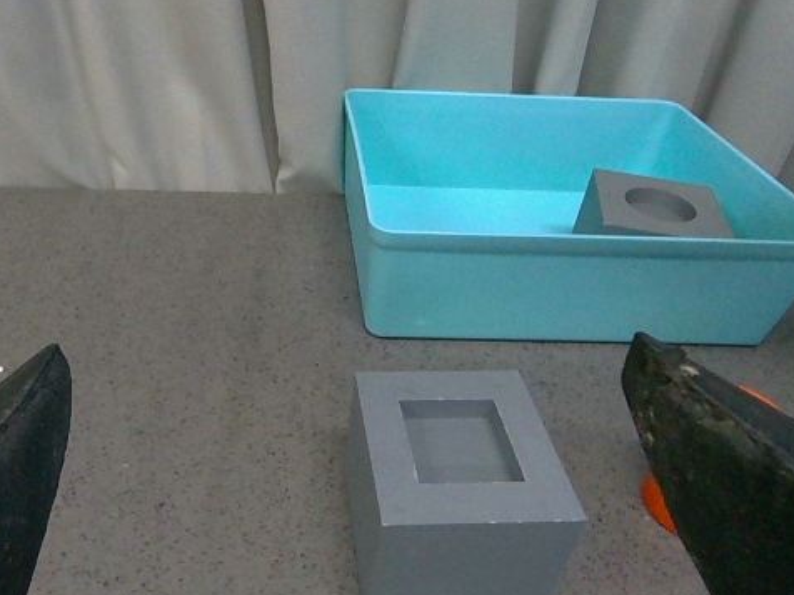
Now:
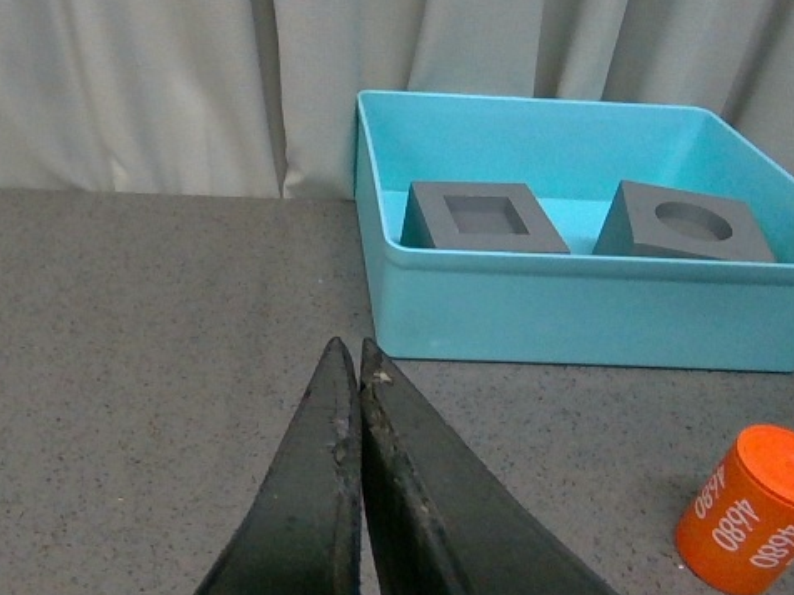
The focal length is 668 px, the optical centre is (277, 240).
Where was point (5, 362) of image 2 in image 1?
[15, 345]
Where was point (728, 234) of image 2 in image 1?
[692, 215]
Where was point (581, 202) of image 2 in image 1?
[558, 193]
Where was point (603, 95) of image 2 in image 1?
[577, 91]
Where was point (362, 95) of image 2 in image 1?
[349, 94]
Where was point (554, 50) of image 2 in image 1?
[531, 49]
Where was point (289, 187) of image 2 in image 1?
[281, 182]
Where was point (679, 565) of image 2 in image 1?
[645, 516]
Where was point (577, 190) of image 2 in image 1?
[554, 181]
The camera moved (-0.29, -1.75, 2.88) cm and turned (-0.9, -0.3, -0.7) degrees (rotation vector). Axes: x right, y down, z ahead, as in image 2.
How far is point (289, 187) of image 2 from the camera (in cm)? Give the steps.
Same point in image 1: (281, 182)
Lens distortion: small
Corrected for the turn = (281, 182) rotated by (0.9, 0.3, 0.7) degrees = (285, 171)
Parallax in y = 171 - 187 = -16 px
Pixels from centre = 171 - 240 = -69 px
Depth = (focal length * move down - pixels from centre * move ahead) / parallax = (668 * (-1.75) - (-69) * 2.88) / (-16) = (-1169 - (-198.72)) / (-16) = -970.28 / (-16) = 60.6 cm
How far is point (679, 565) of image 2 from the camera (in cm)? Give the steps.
Same point in image 1: (645, 516)
Lens distortion: small
Corrected for the turn = (645, 516) rotated by (0.9, 0.3, 0.7) degrees = (644, 509)
Parallax in y = 509 - 565 = -56 px
Pixels from centre = 509 - 240 = 269 px
Depth = (focal length * move down - pixels from centre * move ahead) / parallax = (668 * (-1.75) - 269 * 2.88) / (-56) = (-1169 - 774.72) / (-56) = -1943.72 / (-56) = 34.7 cm
